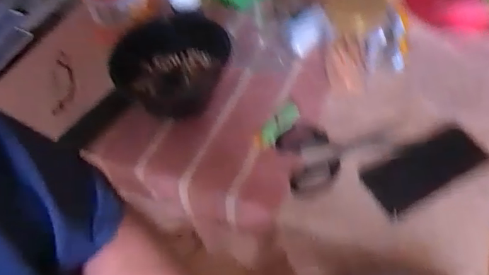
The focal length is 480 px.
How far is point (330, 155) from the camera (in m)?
0.636
